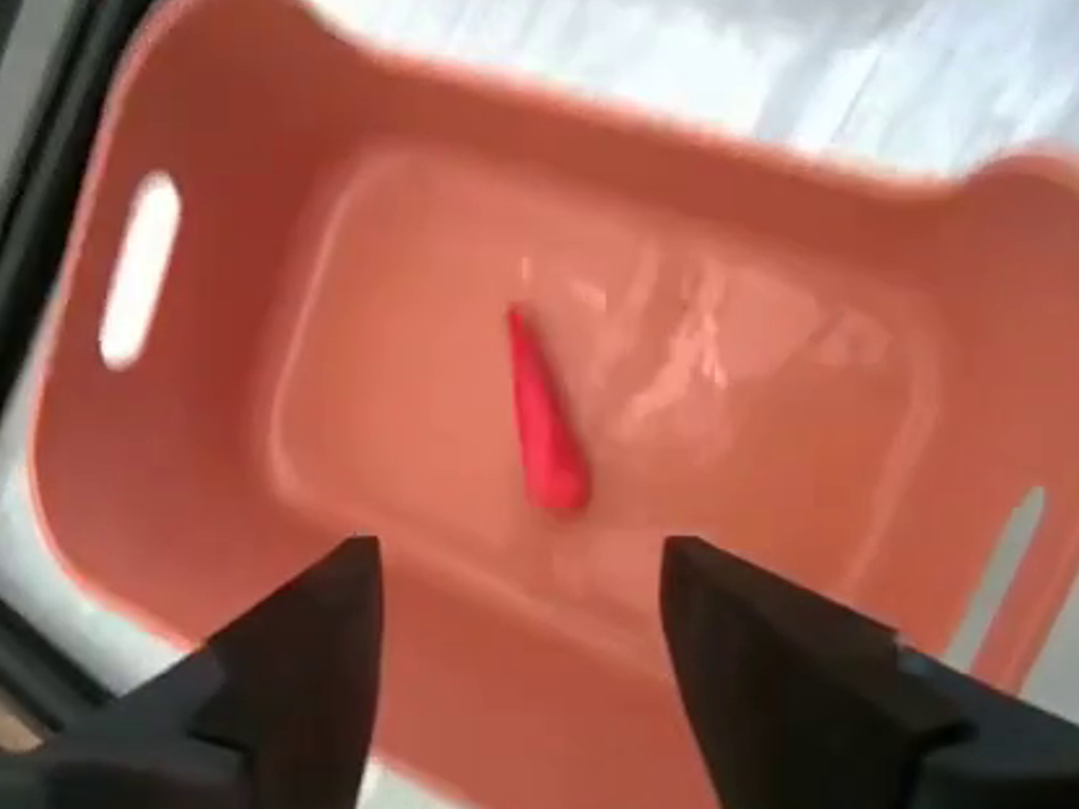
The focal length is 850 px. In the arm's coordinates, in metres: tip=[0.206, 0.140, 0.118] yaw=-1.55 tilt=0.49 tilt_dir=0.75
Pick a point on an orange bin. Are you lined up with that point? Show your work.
Orange bin: pixel (1064, 308)
Where the gripper would land: (641, 520)
Gap right in the picture: about 0.078 m
Gap up in the picture: about 0.041 m
Picture right, in the arm's axes = (cos(yaw), sin(yaw)) = (cos(-1.55), sin(-1.55)) = (0.021, -1.000)
Picture up, in the arm's axes = (-sin(yaw), cos(yaw)) = (1.000, 0.021)
Move = gap right * picture right + gap up * picture up = 0.078 * (0.021, -1.000) + 0.041 * (1.000, 0.021) = (0.043, -0.077) m
Goal = tip + move = (0.206, 0.140) + (0.043, -0.077) = (0.249, 0.063) m
Length of the move = sqrt(0.043^2 + (-0.077)^2) = 0.088 m
Lined up (within 0.02 m)? 0.088 >= 0.02, so no
